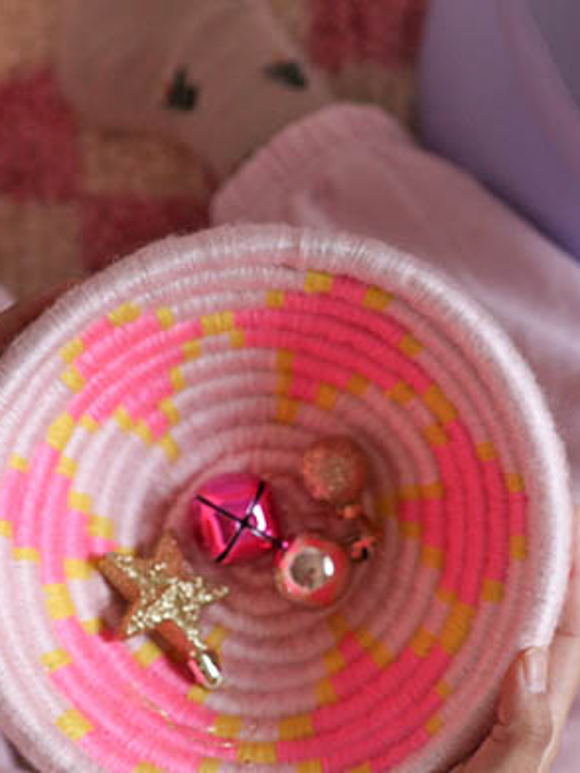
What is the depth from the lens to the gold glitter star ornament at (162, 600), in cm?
59.4
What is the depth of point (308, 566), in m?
0.606
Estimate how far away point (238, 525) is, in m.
0.606
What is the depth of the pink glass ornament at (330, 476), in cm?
61.5
